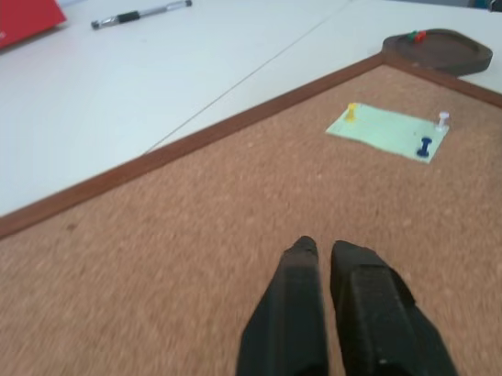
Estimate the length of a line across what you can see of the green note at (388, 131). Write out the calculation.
Physical span ≈ 7.5 cm
Opposite edges: (338, 117), (439, 145)
Apparent span = √((439 - 338)² + (145 - 117)²) = 105 px
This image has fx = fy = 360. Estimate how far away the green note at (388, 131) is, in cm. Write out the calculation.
Depth = focal length × physical span / apparent span = 360 × 7.5 / 105 = 25.7 cm
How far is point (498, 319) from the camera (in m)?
0.15
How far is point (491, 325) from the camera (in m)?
0.15
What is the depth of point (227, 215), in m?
0.20
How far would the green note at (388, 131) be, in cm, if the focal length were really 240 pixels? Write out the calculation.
Depth = focal length × physical span / apparent span = 240 × 7.5 / 105 = 17.1 cm
